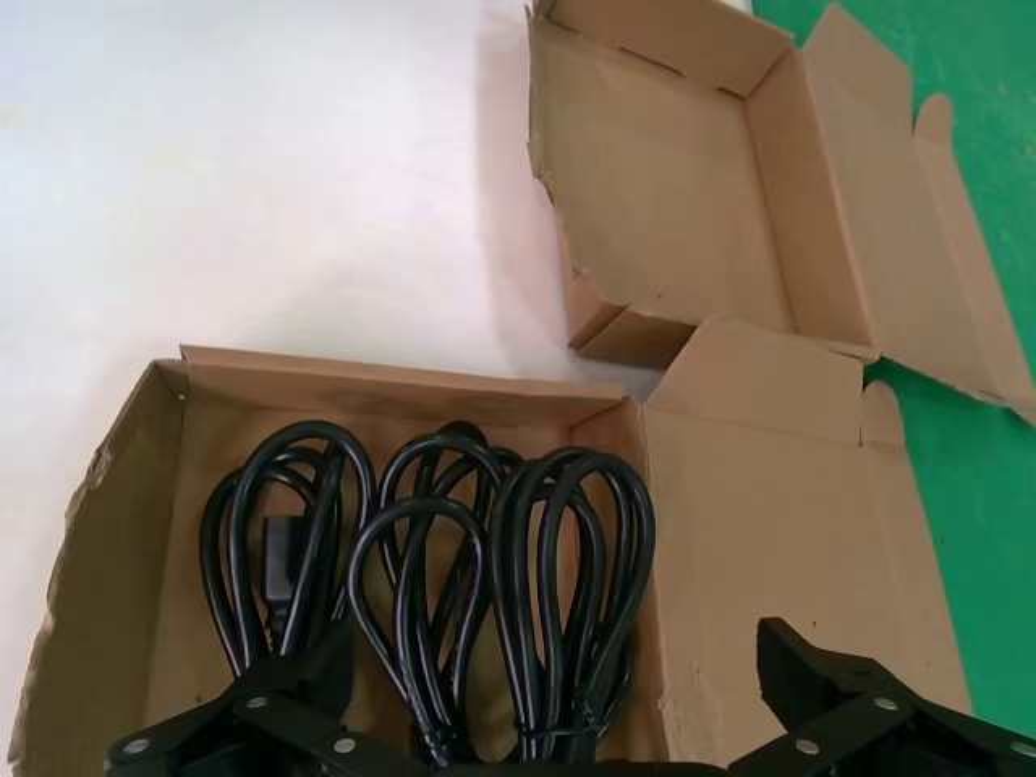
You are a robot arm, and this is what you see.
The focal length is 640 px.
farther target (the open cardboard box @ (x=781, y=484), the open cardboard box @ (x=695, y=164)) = The open cardboard box @ (x=695, y=164).
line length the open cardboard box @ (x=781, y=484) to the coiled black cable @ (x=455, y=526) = 6.4 in.
